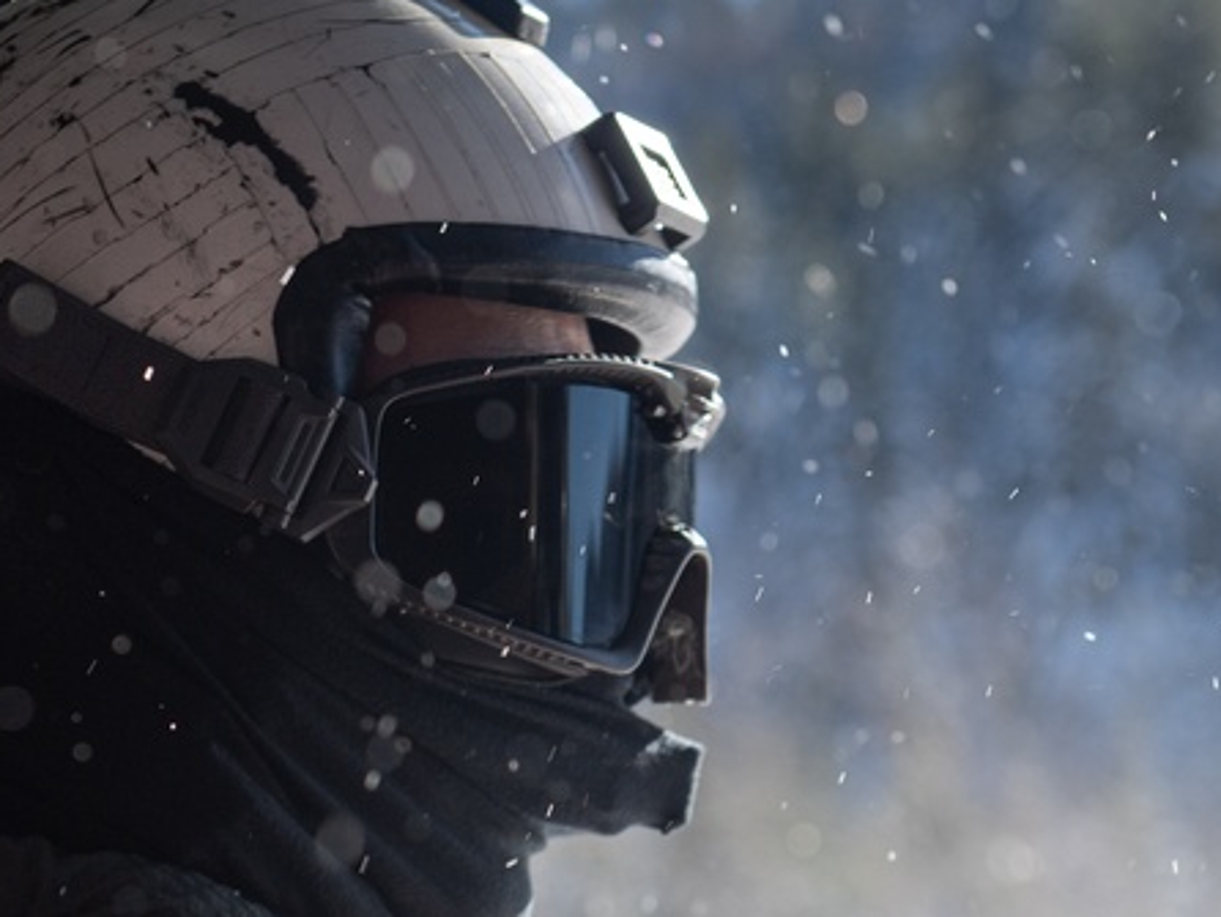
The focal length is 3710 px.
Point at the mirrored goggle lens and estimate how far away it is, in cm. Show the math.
Pixel: (532, 502)
Edges: (376, 474), (688, 524)
Size in pixels = sqrt((688 - 376)^2 + (524 - 474)^2) = 316 px
Physical size: about 9.5 cm
Distance = focal length * physical size / size in pixels = 3710 * 9.5 / 316 = 111.5 cm
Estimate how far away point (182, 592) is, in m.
1.089
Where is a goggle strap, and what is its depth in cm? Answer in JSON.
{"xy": [113, 390], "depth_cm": 108.5}
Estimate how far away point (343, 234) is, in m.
1.102
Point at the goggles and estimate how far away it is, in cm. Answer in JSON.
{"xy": [379, 469], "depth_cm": 109.7}
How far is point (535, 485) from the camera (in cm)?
111.1
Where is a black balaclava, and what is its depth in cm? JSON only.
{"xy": [168, 674], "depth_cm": 107.6}
